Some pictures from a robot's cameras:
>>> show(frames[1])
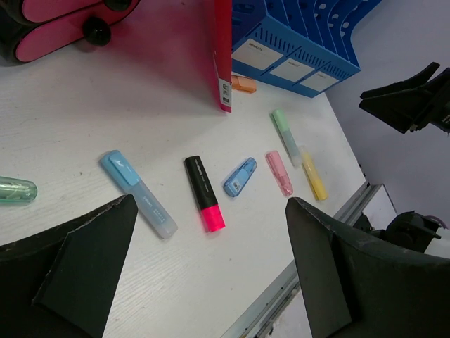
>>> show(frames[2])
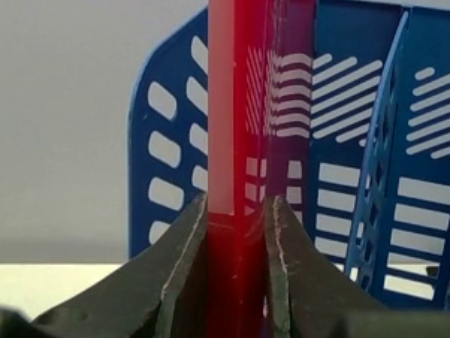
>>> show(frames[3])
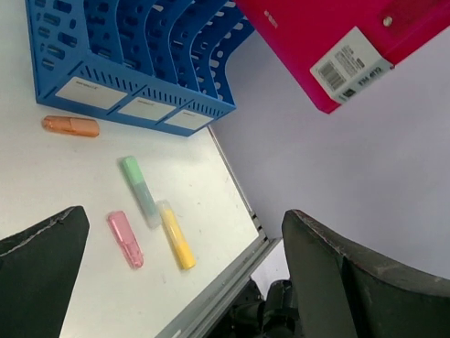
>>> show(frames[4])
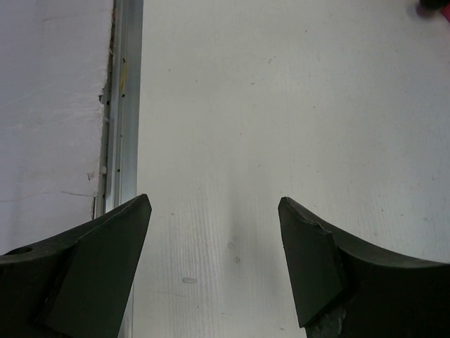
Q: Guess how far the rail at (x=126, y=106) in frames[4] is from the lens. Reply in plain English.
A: Somewhere near 33.1 cm.
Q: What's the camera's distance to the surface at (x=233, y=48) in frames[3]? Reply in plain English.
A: 66.8 cm from the camera.
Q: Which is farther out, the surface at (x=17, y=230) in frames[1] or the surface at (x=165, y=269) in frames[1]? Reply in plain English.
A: the surface at (x=165, y=269) in frames[1]
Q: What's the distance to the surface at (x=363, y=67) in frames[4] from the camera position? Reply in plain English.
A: Approximately 29.5 cm.
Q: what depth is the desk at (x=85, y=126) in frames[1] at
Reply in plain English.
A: I'd estimate 30.7 cm.
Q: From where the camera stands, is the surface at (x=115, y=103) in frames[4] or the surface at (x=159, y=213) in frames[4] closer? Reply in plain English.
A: The surface at (x=159, y=213) in frames[4] is nearer.
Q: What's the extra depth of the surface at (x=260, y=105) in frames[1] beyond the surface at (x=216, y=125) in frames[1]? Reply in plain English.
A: The gap is 9.3 cm.
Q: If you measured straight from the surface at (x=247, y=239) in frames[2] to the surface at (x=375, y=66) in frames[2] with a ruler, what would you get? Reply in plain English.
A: Close to 23.2 cm.
